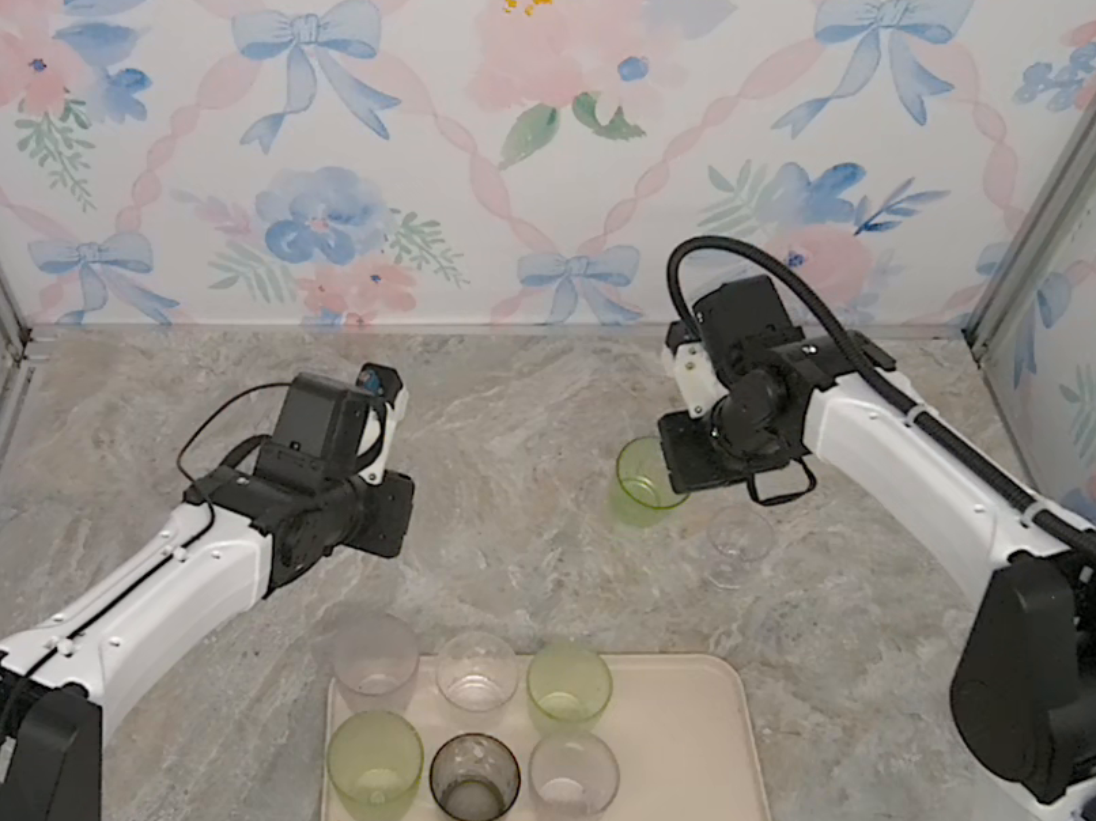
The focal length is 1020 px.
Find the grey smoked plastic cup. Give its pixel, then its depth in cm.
(475, 776), 87.8 cm
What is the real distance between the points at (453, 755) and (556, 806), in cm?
11.1
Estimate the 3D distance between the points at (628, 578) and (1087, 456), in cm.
52.9
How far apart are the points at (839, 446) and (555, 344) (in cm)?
61.0
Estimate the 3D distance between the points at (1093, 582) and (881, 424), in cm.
14.3
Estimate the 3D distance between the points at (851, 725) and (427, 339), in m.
0.63
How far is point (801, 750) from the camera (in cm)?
91.5
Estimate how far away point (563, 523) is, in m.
1.07
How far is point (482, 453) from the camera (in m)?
1.13
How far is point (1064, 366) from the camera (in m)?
1.14
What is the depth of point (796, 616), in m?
1.00
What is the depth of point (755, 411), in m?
0.71
